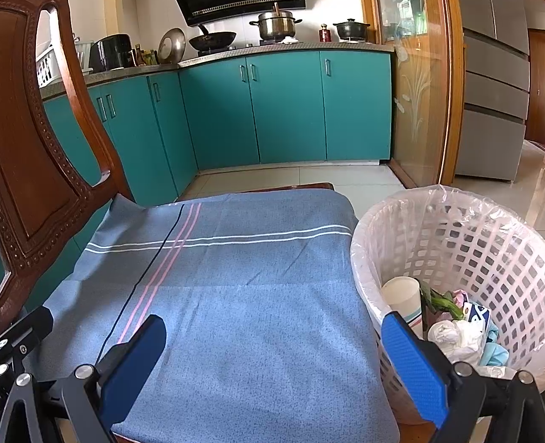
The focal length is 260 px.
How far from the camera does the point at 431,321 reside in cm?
27.0

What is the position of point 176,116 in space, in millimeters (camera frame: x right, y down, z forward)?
(-555, -619, 1367)

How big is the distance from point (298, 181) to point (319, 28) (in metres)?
1.202

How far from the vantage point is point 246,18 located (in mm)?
1438

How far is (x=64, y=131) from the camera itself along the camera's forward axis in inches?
22.53

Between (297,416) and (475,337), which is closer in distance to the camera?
(297,416)

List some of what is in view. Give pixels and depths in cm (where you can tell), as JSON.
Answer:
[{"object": "grey fridge", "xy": [494, 73]}, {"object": "blue striped cloth", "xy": [237, 305], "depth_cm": 25.0}, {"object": "grey counter", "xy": [279, 48], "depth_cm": 122.7}, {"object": "carved wooden chair", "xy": [12, 144]}]

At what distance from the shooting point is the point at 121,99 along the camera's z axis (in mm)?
858

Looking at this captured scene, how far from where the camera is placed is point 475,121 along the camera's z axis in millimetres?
1130

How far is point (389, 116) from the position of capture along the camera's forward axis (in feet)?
4.567

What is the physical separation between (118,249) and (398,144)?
1.538 meters

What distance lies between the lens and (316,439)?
0.130 meters

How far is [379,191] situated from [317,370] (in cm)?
128.2

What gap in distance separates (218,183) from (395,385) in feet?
4.960

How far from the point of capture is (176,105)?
1.356 m

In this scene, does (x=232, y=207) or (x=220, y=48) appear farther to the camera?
(x=220, y=48)

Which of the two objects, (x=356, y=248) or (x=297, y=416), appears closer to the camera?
(x=297, y=416)

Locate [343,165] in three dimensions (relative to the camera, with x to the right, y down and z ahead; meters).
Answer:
(0.459, -0.370, 1.616)
